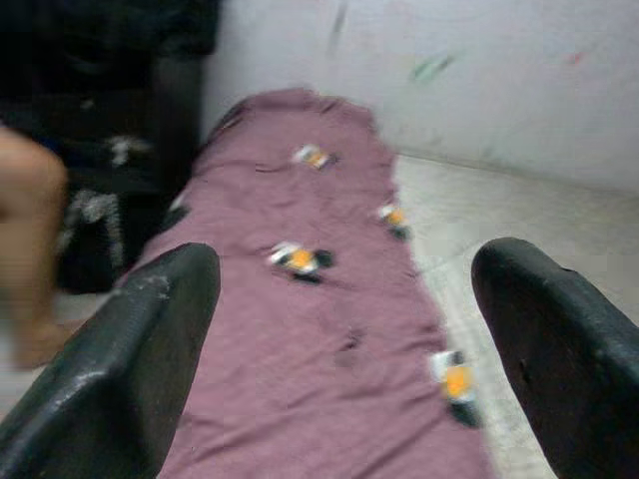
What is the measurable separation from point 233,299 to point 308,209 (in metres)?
0.312

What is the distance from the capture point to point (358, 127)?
1198mm

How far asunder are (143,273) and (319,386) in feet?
1.481

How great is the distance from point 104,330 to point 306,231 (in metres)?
0.733

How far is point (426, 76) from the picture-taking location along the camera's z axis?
1.238m

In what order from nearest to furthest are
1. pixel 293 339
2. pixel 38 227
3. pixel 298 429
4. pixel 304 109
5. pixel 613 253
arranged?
pixel 298 429, pixel 293 339, pixel 38 227, pixel 613 253, pixel 304 109

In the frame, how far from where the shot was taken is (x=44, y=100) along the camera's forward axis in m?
0.917

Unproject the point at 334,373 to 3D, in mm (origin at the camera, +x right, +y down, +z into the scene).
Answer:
(17, 168, 512)

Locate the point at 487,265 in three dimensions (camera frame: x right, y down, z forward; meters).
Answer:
(0.039, 0.006, 0.095)

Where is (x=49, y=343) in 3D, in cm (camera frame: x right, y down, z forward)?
(-58.3, 22.1, 87.0)

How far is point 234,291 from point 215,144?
555 mm

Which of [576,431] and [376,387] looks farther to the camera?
[376,387]

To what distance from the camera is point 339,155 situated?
110.2cm

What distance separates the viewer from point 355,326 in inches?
23.26

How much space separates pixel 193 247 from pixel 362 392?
0.449m

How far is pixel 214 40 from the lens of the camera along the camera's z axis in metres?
0.975

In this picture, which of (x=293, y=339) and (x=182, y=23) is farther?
(x=182, y=23)

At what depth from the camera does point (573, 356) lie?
6.3 centimetres

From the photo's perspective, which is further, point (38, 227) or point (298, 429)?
point (38, 227)

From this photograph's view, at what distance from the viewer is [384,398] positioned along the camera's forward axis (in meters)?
0.491

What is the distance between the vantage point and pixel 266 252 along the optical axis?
714mm

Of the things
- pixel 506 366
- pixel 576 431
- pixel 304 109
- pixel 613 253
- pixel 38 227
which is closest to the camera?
pixel 576 431

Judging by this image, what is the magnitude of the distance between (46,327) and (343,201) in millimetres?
689
